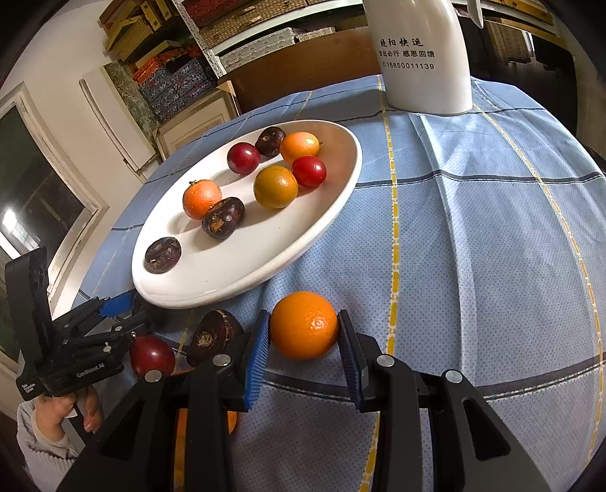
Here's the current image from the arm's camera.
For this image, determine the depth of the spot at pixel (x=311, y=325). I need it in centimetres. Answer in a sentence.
Seen from the camera, the spot at pixel (x=311, y=325) lies at a depth of 10.6 centimetres.

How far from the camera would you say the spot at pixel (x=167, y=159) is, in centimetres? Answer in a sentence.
The distance from the camera to the spot at pixel (x=167, y=159) is 57.2 centimetres.

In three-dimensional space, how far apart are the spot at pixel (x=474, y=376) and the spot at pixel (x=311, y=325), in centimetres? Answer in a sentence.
In the real scene, the spot at pixel (x=474, y=376) and the spot at pixel (x=311, y=325) are separated by 9.0 centimetres, point to point.

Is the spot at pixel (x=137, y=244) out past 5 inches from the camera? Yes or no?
yes

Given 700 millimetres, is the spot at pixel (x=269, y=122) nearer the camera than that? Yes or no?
yes

